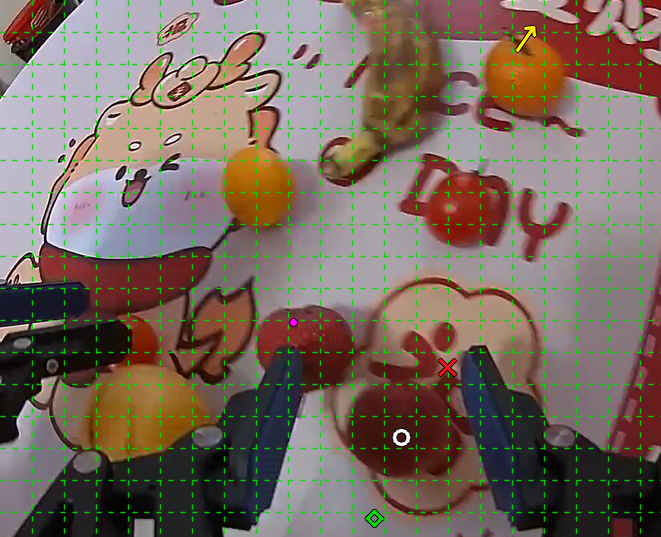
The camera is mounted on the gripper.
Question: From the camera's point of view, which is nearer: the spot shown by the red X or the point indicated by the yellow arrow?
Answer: the spot shown by the red X

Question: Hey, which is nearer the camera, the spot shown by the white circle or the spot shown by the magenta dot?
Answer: the spot shown by the white circle

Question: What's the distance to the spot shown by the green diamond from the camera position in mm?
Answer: 137 mm

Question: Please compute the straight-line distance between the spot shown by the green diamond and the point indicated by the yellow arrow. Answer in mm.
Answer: 262 mm

